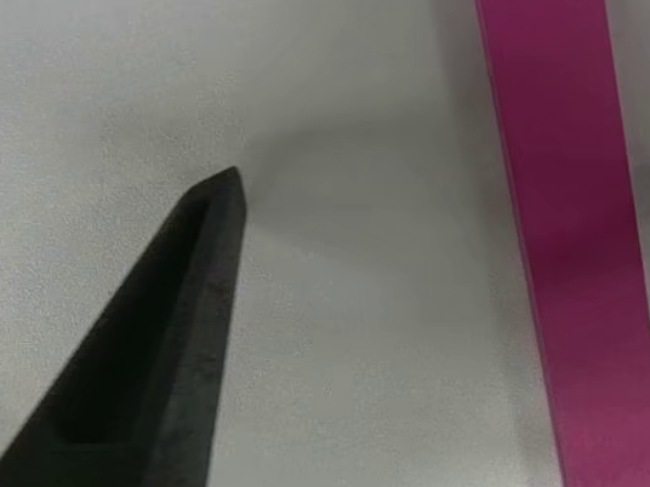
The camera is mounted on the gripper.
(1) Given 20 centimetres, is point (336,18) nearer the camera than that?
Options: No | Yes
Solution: Yes
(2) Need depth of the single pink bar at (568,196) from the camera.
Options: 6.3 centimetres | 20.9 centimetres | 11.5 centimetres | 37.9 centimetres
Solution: 11.5 centimetres
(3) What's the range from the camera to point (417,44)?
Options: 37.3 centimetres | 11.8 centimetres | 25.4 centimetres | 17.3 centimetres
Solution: 11.8 centimetres
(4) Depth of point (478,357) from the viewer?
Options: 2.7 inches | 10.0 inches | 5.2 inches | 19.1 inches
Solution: 5.2 inches
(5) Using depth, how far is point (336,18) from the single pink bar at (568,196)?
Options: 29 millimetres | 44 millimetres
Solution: 44 millimetres
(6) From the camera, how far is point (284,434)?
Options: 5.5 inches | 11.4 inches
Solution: 5.5 inches
